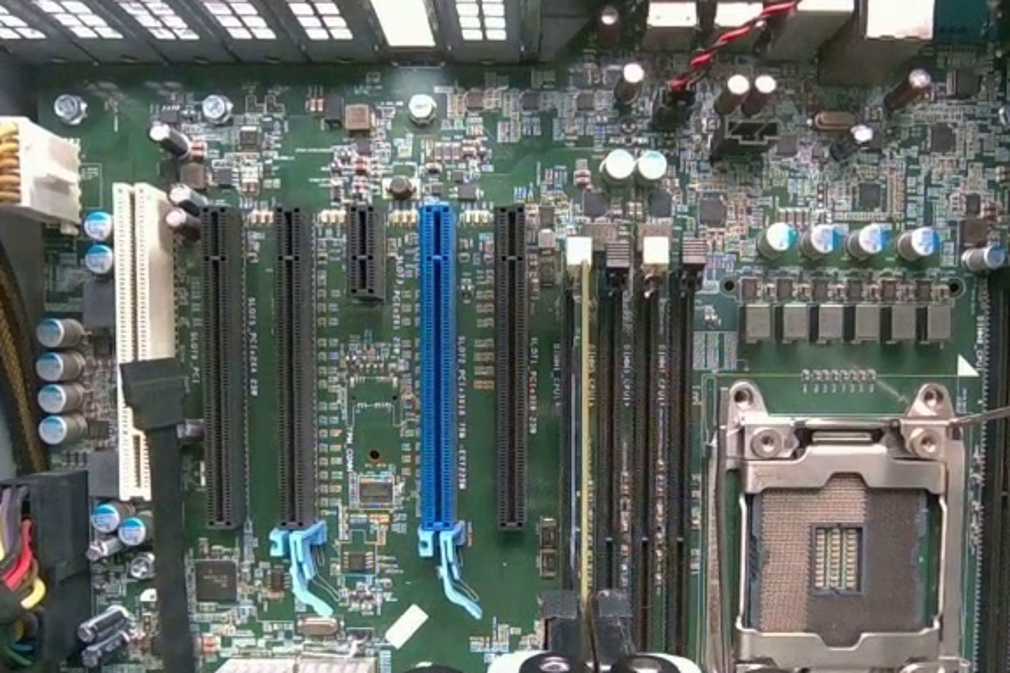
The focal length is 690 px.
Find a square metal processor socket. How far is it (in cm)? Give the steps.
Location: (837, 531)
Opposite edges: (740, 551), (963, 548)
Span in pixels = sqrt((963 - 740)^2 + (551 - 548)^2) = 223 px
Actual span: about 6.6 cm
Depth = focal length * actual span / span in pixels = 690 * 6.6 / 223 = 20.4 cm
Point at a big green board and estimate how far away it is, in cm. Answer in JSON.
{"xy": [381, 146], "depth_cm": 19.7}
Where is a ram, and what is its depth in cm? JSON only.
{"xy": [586, 426], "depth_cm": 19.2}
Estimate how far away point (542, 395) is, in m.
0.200
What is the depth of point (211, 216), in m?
0.189
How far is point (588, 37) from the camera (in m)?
0.196
